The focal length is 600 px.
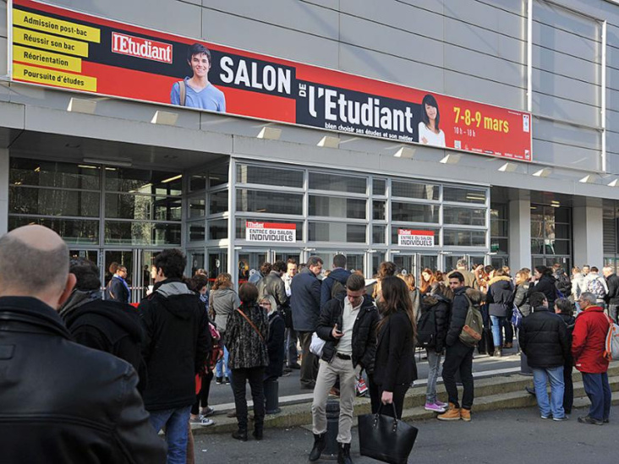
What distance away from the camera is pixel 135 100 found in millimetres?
13552

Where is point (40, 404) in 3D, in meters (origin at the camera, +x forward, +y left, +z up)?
(1.61, 0.72, -0.46)

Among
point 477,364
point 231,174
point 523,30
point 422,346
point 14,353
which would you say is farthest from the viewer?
point 523,30

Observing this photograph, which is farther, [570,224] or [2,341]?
[570,224]

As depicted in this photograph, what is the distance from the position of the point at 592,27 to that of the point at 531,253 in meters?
9.44

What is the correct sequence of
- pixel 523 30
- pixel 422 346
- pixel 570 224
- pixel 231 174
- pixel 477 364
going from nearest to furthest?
pixel 422 346
pixel 477 364
pixel 231 174
pixel 523 30
pixel 570 224

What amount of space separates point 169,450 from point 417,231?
13767mm

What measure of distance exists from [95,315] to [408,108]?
1622 centimetres

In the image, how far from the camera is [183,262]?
196 inches

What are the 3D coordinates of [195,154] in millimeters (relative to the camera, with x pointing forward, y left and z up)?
(13922, 2650, 1812)

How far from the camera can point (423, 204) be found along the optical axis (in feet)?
58.8

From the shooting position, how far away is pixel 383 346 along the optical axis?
599 centimetres

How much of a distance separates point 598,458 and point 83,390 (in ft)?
22.0

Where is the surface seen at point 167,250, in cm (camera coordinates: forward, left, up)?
(513, 122, -16)

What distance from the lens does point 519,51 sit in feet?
70.9

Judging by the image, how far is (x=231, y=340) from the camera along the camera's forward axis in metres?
6.80

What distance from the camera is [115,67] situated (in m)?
13.2

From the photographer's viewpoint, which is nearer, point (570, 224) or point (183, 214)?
point (183, 214)

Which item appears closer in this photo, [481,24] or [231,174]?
[231,174]

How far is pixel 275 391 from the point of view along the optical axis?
7.61 m

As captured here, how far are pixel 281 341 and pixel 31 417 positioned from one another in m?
6.18

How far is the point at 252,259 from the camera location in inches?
569

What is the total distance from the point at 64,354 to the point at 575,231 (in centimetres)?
2680
